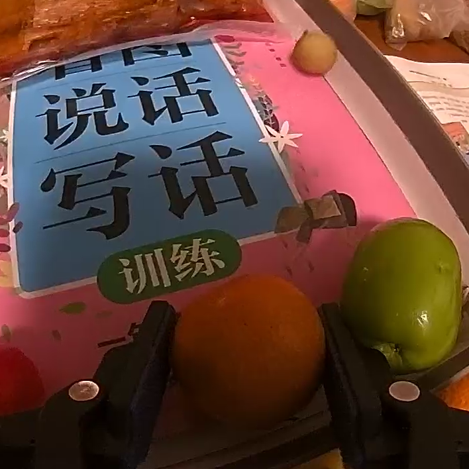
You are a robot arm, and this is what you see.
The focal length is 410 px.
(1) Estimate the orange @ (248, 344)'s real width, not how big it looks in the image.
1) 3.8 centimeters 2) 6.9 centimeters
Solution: 1)
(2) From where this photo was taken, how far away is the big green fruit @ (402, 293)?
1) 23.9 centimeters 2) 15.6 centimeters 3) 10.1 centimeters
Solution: 3)
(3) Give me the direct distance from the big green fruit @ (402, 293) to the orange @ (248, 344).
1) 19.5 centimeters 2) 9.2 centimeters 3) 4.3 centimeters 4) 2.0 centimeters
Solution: 3)
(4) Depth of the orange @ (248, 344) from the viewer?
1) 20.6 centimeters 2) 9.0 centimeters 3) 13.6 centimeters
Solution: 2)
